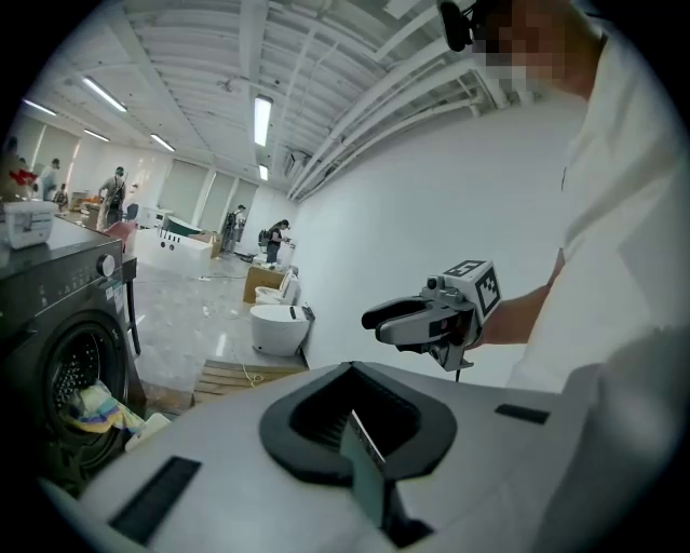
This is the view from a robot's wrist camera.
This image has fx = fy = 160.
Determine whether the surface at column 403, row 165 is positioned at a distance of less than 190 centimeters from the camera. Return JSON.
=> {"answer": true}
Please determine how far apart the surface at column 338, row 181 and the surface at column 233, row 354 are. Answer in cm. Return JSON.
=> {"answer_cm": 265.1}
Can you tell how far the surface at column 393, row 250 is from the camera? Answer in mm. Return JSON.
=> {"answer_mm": 1017}
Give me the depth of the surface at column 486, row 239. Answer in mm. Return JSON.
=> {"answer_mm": 549}
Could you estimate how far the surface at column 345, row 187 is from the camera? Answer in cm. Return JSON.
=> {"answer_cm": 204.1}
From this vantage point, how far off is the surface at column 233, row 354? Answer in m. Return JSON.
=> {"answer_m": 1.356}
